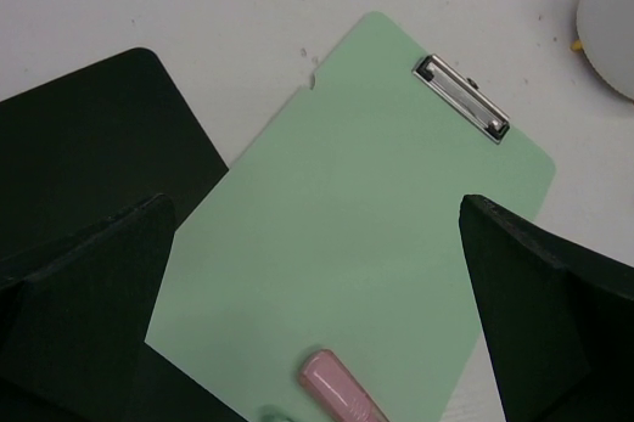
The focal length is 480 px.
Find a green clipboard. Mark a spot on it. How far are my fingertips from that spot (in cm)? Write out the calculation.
Where the fingertips would meet: at (315, 204), depth ≈ 14.9 cm
Green clipboard: at (324, 243), depth ≈ 33.4 cm
Ahead = object depth - fingertip depth = 33.4 - 14.9 = 18.5 cm
Right of the fingertips ≈ -0.1 cm
Down from the fingertips ≈ 4.8 cm
Total distance = √(ahead² + right² + down²) = √(18.5² + (-0.1)² + 4.8²) = 19.1 cm
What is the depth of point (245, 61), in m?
0.359
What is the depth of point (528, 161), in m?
0.415
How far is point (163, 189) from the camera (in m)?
0.310
